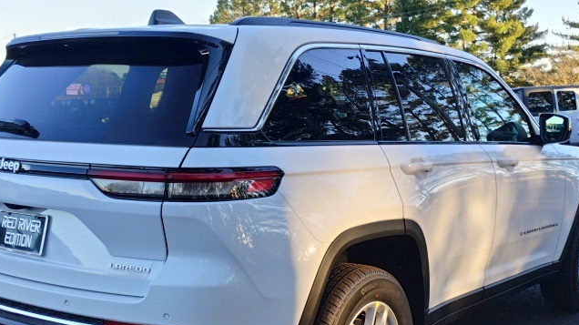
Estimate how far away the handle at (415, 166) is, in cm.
328.3
